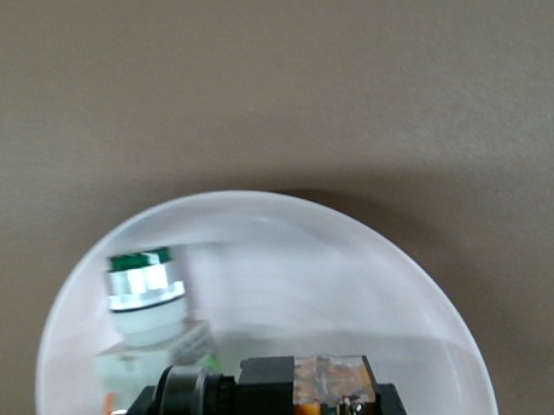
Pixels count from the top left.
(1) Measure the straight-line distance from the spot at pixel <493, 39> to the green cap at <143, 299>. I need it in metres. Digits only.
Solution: 0.160
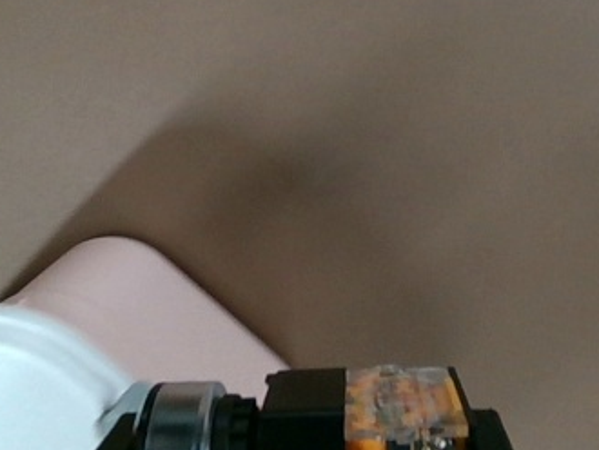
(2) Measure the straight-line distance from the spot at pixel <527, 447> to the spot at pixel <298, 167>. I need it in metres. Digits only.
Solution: 0.263
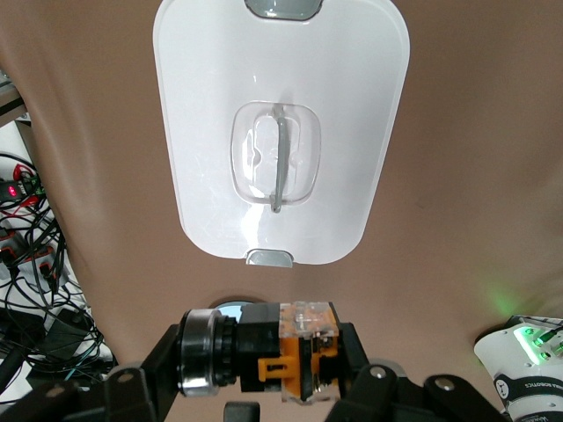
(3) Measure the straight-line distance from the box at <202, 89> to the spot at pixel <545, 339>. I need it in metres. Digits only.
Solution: 0.860
